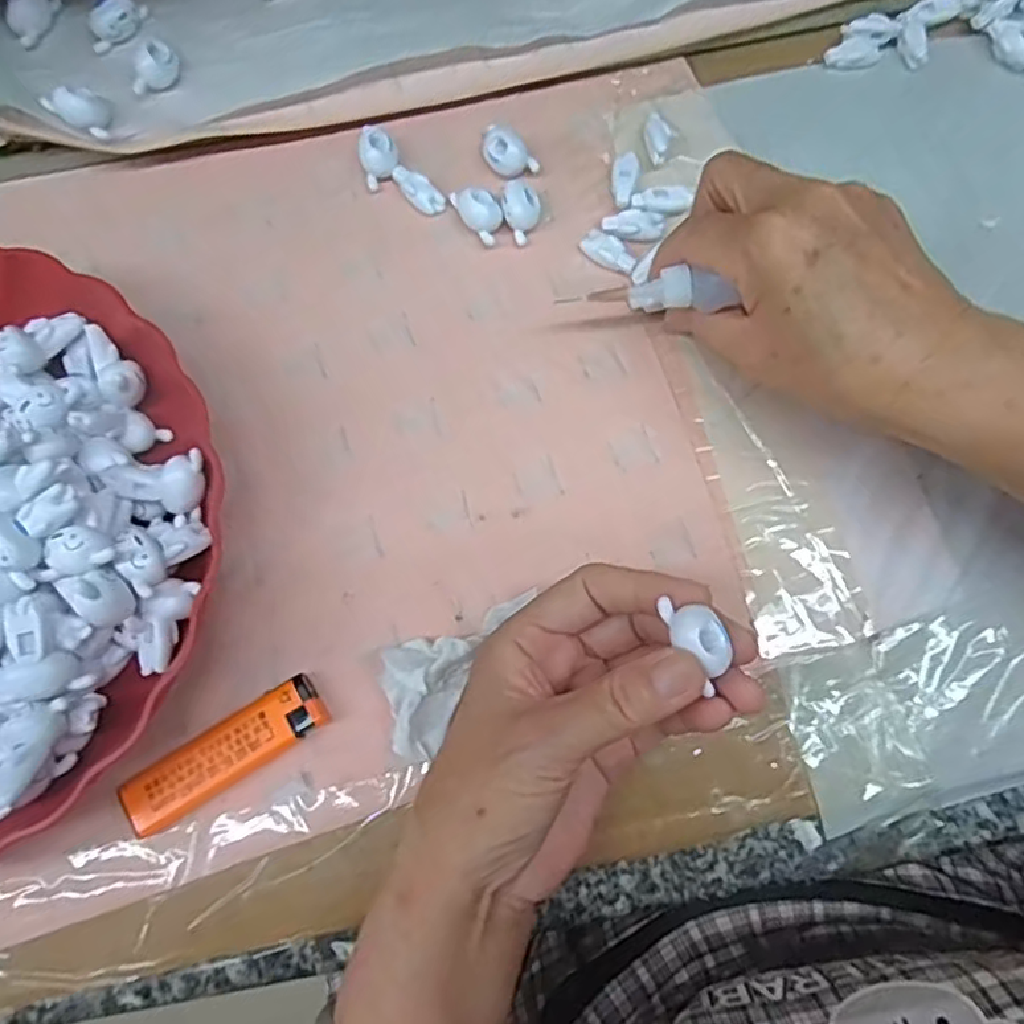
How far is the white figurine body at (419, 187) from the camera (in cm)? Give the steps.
Opposite edges: (397, 166), (440, 213)
Real size ≈ 3.1 cm
Size in pixels = √((440 - 397)² + (213 - 166)²) = 64 px
Focal length ≈ 740 px
Depth = focal length × real size / size in pixels = 740 × 3.1 / 64 = 35.8 cm
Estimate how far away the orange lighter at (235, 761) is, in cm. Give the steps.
Opposite edges: (127, 816), (319, 695)
Real size ≈ 8.9 cm
Size in pixels = √((319 - 127)² + (816 - 695)²) = 227 px
Depth = focal length × real size / size in pixels = 740 × 8.9 / 227 = 29.0 cm
